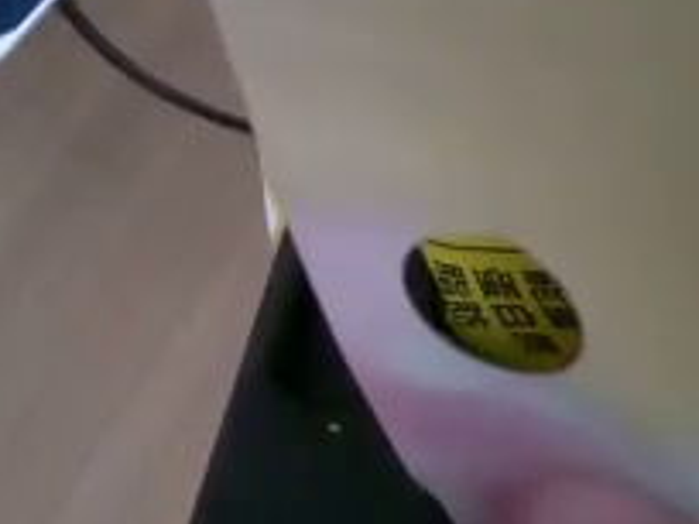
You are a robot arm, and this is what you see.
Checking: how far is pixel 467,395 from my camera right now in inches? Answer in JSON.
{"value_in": 2.7}
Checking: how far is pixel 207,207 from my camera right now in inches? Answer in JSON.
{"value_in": 15.9}
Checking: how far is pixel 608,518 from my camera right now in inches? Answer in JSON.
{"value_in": 2.8}
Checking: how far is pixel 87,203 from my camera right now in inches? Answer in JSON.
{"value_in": 14.4}
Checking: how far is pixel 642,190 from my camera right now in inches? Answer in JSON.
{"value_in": 2.1}
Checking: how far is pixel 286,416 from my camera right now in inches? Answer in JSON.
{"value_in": 3.3}
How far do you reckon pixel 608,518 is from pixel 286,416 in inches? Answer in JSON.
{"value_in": 1.0}
